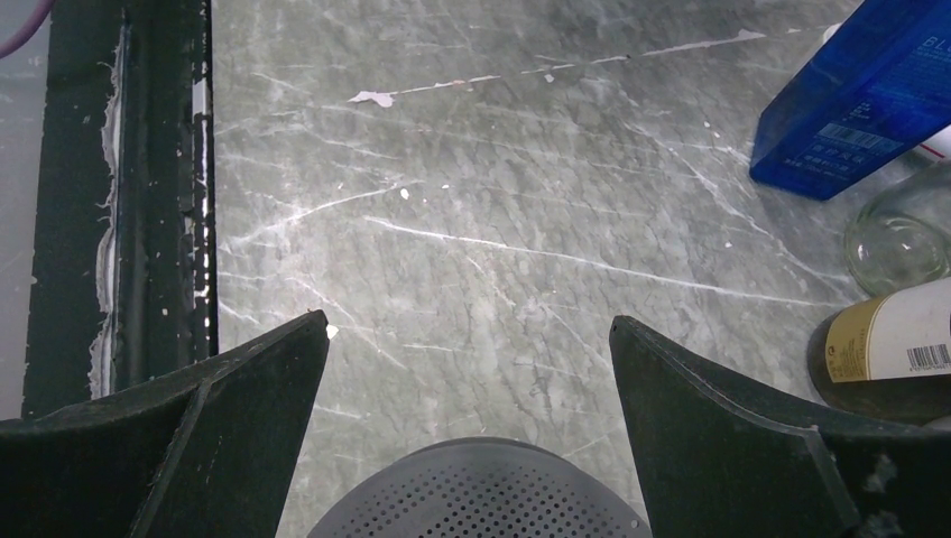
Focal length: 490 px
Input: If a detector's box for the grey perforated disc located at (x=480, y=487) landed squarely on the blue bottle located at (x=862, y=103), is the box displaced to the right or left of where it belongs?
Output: right
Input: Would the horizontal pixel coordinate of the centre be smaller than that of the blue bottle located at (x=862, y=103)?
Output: yes
